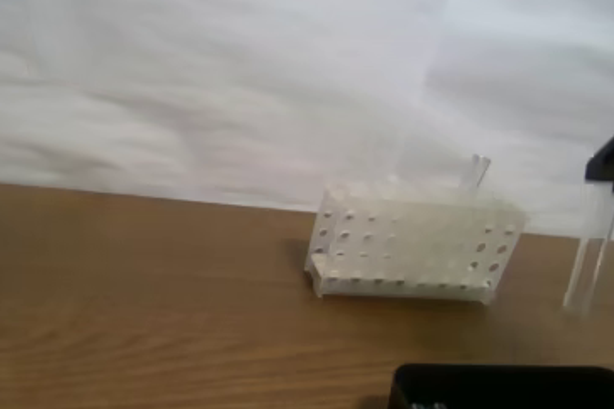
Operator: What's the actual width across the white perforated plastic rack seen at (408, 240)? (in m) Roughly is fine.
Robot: 0.10 m.
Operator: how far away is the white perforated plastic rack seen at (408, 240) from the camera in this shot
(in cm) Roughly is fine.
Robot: 49 cm.
